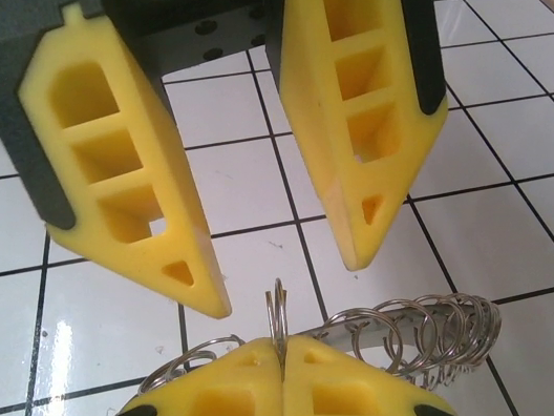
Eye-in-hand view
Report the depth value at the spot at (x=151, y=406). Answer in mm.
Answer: 64 mm.
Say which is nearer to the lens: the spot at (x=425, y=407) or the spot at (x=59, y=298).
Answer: The spot at (x=425, y=407).
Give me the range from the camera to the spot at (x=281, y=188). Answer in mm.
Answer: 362 mm.
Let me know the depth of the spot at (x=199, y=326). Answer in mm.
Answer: 290 mm.
